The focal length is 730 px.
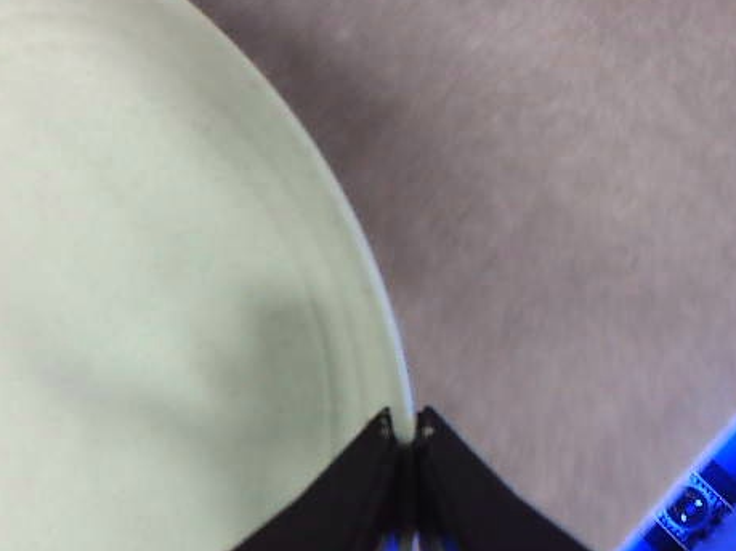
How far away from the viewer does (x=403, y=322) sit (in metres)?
0.295

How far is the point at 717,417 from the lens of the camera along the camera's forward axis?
0.267 meters

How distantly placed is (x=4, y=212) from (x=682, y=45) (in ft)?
0.839

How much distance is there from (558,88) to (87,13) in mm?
207

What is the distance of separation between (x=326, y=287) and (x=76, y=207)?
0.061 metres

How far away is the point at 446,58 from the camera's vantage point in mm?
312

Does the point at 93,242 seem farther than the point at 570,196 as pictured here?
No

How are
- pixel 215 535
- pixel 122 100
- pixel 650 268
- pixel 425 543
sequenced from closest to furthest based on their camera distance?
pixel 425 543 → pixel 122 100 → pixel 215 535 → pixel 650 268

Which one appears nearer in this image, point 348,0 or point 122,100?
point 122,100

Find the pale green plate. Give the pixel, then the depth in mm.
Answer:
(92, 317), 176 mm

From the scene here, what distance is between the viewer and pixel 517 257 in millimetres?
291

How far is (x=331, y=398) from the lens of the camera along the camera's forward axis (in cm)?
15.7

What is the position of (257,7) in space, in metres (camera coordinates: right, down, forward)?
(-0.050, -0.122, 0.337)

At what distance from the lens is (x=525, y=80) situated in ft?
0.998

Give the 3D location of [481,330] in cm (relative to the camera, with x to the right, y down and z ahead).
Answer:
(4.6, 2.2, 28.9)

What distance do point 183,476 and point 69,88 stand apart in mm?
92

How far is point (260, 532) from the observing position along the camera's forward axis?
0.088 meters

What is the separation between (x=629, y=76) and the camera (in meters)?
0.296
